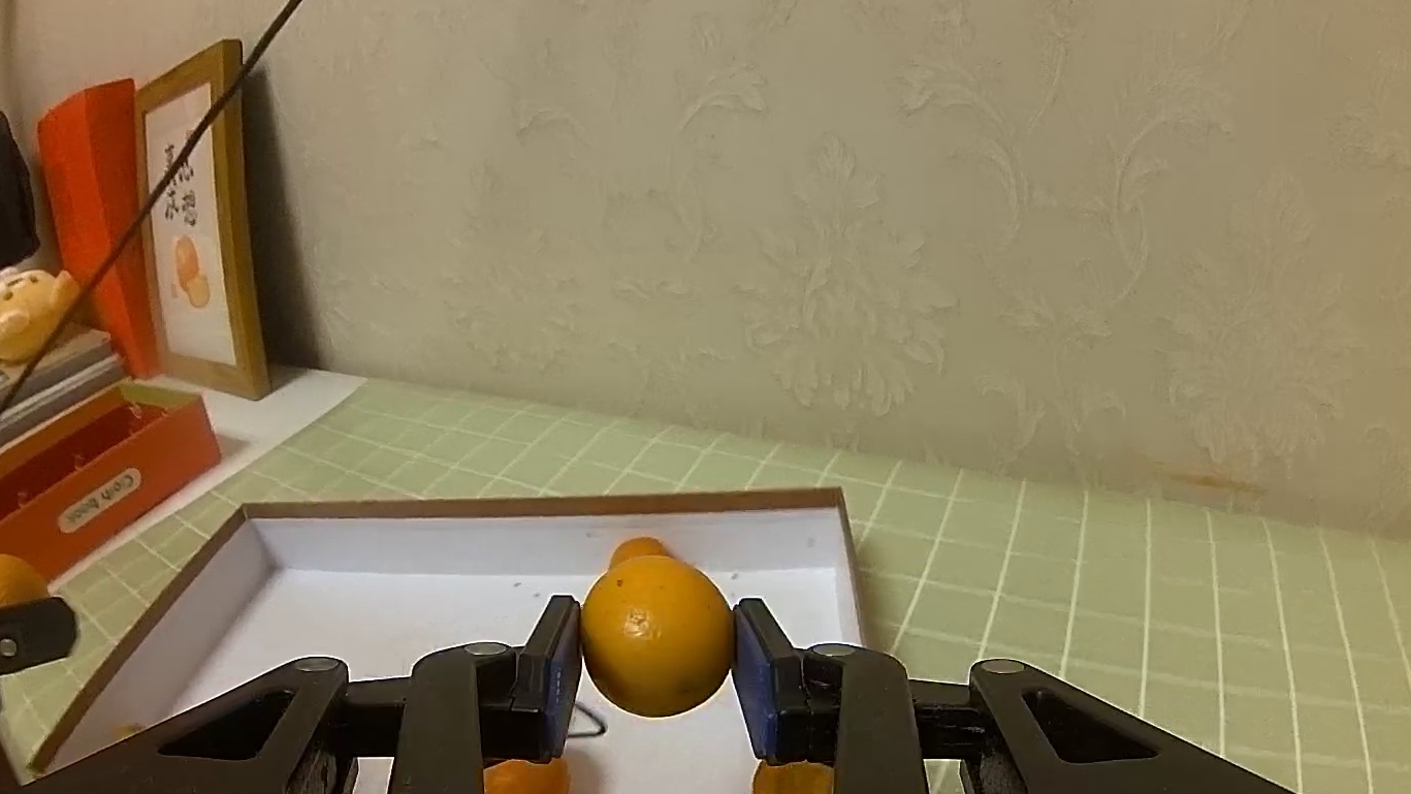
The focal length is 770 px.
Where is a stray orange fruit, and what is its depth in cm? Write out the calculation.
Pixel: (655, 628)
Edge pixels: (656, 554), (656, 716)
Apparent span = 716 - 554 = 162 px
Real span ≈ 2.9 cm
Depth = focal length · real span / apparent span = 770 · 2.9 / 162 = 13.8 cm
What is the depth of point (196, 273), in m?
0.683
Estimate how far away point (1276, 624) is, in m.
0.268
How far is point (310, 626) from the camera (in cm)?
36.2
